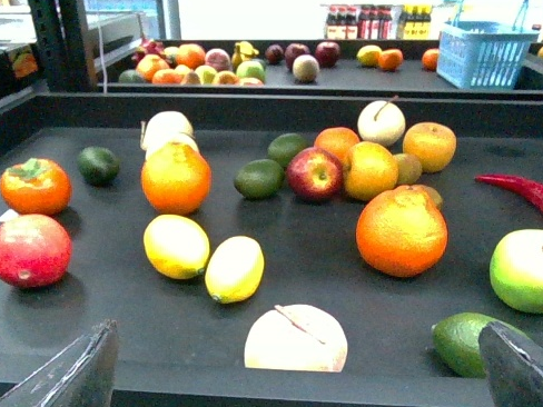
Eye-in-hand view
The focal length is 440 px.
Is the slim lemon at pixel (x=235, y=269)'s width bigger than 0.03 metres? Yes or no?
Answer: yes
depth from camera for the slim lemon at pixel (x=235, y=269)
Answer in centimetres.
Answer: 45.4 centimetres
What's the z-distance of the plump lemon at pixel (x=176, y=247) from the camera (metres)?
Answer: 0.482 metres
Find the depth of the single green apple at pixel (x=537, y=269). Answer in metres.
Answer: 0.421 metres
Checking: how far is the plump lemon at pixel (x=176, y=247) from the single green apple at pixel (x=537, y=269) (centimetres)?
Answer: 36.2 centimetres
